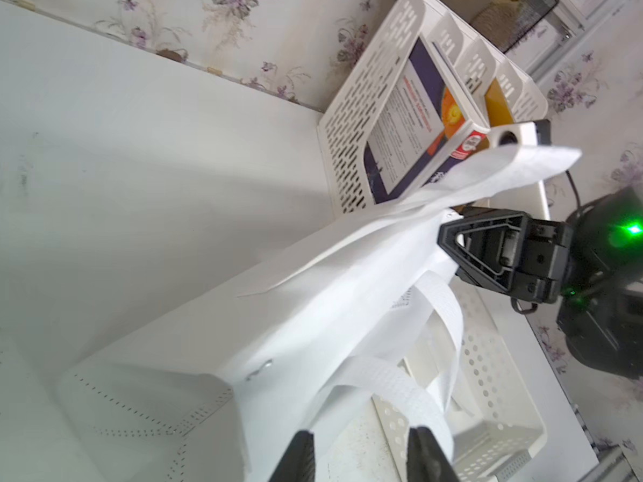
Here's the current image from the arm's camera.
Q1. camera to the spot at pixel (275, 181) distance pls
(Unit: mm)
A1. About 556 mm.

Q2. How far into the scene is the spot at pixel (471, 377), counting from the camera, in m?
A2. 0.53 m, roughly.

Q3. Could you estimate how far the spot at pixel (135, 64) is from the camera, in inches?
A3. 21 in, roughly.

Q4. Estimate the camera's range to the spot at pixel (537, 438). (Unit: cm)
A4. Approximately 43 cm.

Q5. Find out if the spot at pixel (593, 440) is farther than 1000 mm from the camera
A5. no

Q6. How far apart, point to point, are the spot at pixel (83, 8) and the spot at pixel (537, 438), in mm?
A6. approx 806 mm

